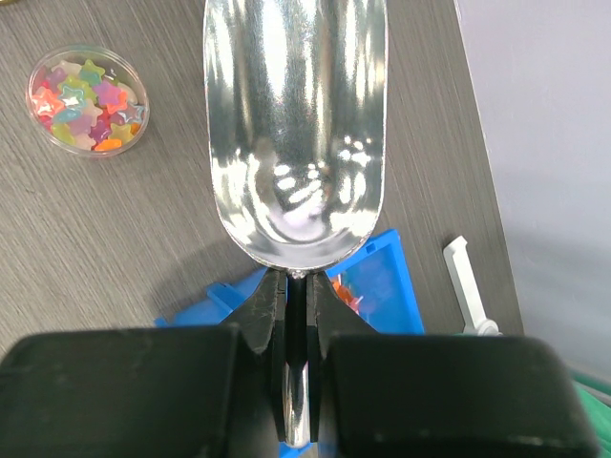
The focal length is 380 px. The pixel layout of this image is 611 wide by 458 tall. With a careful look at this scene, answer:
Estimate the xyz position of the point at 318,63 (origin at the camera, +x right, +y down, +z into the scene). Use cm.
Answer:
(0.4, -5.3, 12.0)

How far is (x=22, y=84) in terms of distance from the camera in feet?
1.01

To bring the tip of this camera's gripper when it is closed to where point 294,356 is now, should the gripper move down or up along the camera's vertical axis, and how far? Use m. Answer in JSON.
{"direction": "down", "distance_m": 0.020}

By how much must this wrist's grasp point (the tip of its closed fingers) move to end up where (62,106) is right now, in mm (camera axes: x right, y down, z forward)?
(-189, -114, 141)

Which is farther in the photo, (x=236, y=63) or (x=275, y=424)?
(x=236, y=63)

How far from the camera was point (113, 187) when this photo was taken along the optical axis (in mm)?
347

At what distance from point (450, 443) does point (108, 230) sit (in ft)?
1.23

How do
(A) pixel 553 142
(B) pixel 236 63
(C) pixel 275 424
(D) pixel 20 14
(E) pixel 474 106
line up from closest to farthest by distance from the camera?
(C) pixel 275 424 → (B) pixel 236 63 → (D) pixel 20 14 → (A) pixel 553 142 → (E) pixel 474 106

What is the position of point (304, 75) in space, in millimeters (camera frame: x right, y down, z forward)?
(-1, -49, 121)

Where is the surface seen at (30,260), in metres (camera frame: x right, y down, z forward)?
(-0.240, 0.028, 0.320)

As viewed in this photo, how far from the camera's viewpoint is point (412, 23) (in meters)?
0.50

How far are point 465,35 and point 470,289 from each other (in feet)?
1.25

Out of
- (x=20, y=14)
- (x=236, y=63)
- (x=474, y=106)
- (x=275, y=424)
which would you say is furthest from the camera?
(x=474, y=106)

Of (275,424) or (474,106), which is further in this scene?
(474,106)

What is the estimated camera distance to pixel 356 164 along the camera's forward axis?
13.0 centimetres

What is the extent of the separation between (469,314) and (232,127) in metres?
0.57

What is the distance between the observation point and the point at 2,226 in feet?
1.01

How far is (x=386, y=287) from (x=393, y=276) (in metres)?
0.03

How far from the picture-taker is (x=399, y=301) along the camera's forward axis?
40.1 cm

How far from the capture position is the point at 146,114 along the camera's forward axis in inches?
12.20

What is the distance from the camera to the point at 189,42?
0.37 m

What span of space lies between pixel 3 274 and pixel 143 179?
5.47 inches

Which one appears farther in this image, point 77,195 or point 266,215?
point 77,195

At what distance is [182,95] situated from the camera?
1.212 ft

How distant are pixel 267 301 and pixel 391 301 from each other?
336 mm

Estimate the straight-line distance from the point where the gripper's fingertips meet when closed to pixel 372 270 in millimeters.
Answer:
285

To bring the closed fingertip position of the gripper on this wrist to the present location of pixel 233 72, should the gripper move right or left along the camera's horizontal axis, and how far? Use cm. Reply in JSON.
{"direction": "left", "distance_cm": 2.1}
